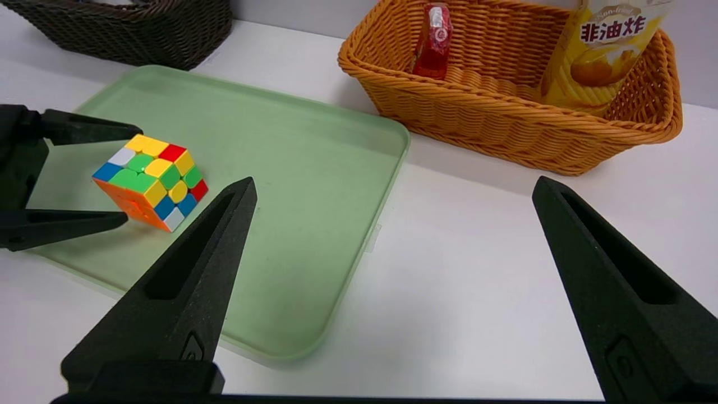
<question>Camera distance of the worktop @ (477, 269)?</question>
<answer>Approximately 0.308 metres.</answer>
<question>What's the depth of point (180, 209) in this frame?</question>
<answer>Approximately 0.328 metres.</answer>
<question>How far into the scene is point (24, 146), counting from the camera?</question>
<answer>Approximately 0.294 metres.</answer>
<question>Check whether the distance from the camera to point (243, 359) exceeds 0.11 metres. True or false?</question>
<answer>True.</answer>
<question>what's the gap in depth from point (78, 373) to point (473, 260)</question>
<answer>Approximately 0.252 metres.</answer>
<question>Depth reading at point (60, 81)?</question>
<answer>Approximately 0.499 metres.</answer>
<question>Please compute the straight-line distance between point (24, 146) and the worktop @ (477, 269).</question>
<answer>Approximately 0.385 metres.</answer>
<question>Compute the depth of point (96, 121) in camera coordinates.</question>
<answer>Approximately 0.335 metres.</answer>
